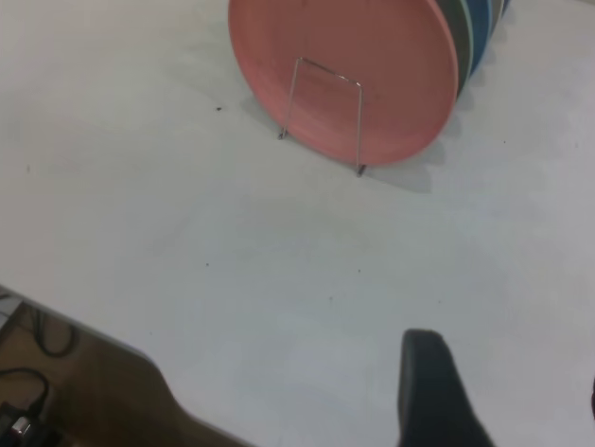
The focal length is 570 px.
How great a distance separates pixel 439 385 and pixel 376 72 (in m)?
0.39

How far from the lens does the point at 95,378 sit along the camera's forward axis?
121.8 cm

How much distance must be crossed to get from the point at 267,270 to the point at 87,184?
0.596 ft

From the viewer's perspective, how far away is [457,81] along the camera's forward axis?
42.1 cm

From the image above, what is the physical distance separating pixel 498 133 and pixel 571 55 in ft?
0.48

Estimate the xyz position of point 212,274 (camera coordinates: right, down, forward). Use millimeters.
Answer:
(-70, 41, 469)

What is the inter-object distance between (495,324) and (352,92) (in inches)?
8.69

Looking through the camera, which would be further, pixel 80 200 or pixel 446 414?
pixel 80 200

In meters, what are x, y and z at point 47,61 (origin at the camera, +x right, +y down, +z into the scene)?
(-0.254, -0.165, 0.590)

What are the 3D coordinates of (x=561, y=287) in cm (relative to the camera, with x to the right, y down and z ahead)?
(21.4, 5.2, 47.3)

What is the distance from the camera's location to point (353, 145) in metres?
0.52

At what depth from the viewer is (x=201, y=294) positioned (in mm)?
459

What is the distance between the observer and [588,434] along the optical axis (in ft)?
1.35

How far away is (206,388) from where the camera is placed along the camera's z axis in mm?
419

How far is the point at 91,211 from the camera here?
1.630ft

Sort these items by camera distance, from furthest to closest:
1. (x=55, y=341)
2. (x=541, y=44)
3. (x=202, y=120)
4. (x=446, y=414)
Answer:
(x=55, y=341) → (x=541, y=44) → (x=202, y=120) → (x=446, y=414)

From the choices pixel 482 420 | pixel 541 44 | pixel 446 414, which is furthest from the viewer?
pixel 541 44

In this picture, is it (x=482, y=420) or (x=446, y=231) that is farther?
(x=446, y=231)

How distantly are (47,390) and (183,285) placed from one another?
2.985 feet

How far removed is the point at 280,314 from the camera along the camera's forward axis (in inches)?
17.79

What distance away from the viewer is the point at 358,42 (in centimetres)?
44.6

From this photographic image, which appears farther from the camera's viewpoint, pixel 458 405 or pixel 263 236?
pixel 263 236

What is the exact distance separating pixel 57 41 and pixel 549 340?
54.8 centimetres
